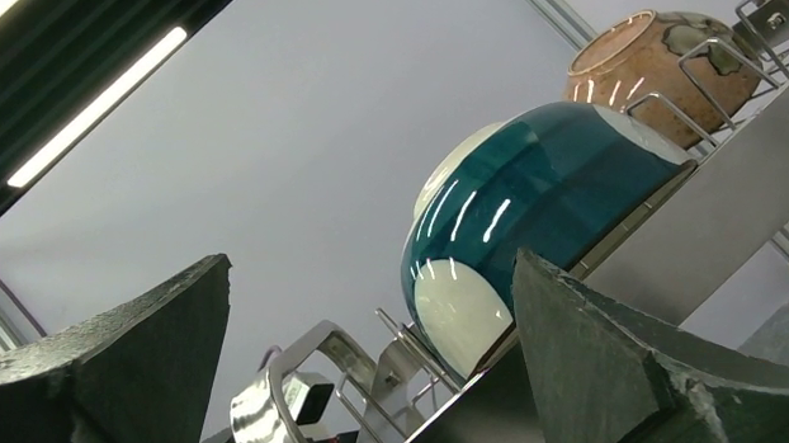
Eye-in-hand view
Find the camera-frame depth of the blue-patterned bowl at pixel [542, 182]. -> I'd estimate 0.159 metres.
